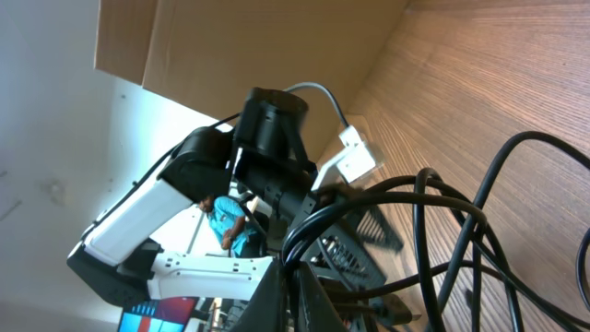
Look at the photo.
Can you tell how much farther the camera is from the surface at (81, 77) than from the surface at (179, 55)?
1.41 m

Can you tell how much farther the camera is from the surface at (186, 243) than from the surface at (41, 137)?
0.64 m

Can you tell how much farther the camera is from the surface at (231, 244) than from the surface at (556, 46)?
2.31 m

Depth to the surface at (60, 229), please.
2.88 m

